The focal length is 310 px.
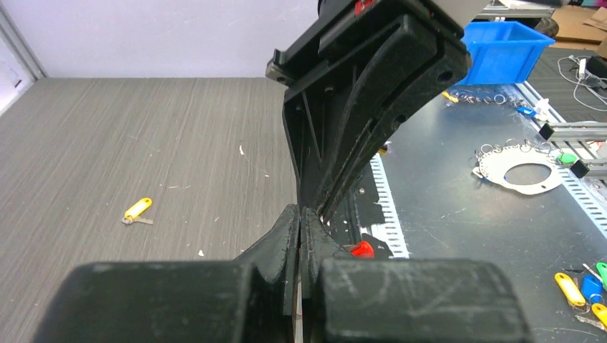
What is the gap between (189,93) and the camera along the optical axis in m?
0.76

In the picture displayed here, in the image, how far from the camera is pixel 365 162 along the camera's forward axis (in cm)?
17.8

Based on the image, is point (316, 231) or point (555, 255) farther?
point (555, 255)

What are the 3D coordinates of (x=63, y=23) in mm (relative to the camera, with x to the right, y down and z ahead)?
(-573, -359, 731)

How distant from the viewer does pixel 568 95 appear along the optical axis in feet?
7.47

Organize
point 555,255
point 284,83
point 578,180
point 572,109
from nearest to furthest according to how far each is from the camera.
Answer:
point 284,83
point 555,255
point 578,180
point 572,109

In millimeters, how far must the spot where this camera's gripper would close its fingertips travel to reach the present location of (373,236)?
373

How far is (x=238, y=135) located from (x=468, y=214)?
1.536 feet

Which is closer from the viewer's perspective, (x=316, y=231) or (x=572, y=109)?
(x=316, y=231)

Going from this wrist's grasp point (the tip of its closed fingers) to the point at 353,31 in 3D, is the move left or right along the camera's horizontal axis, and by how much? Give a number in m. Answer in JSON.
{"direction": "right", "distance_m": 0.026}

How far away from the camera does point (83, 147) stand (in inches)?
24.69

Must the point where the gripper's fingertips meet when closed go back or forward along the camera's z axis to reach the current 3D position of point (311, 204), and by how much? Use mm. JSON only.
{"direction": "forward", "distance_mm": 33}

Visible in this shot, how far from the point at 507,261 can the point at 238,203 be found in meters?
0.44

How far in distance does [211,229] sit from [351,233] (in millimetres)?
229

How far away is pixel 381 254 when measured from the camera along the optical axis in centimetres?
47.3

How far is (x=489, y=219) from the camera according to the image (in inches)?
20.63

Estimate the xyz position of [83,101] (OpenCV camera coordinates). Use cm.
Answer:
(-52.9, -17.2, 73.6)

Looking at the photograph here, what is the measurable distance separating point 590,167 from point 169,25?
37.37 inches

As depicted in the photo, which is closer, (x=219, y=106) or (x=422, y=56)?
(x=422, y=56)

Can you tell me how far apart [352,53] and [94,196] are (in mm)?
564

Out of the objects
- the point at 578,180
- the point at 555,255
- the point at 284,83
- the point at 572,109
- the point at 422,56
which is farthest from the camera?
the point at 572,109

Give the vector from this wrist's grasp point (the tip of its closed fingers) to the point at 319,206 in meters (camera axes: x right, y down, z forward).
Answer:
(0.012, 0.001, 0.032)

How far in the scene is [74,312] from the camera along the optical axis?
3.1 centimetres

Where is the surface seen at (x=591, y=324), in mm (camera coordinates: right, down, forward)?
(386, 202, 412)

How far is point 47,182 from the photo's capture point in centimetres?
56.3

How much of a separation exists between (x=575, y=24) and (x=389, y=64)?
4.27 meters

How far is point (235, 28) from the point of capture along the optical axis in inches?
29.53
